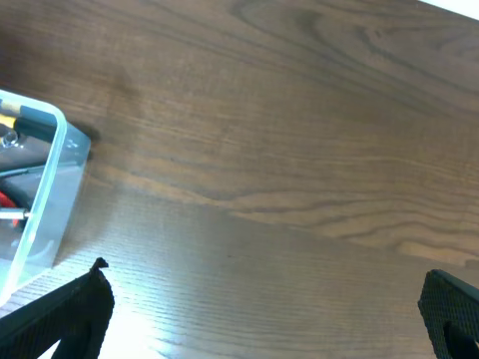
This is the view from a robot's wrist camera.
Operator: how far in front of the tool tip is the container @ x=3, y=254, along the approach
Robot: 21.9cm
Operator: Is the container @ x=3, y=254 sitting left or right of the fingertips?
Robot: Left
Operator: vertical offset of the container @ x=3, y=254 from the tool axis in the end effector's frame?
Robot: Down by 15.8cm
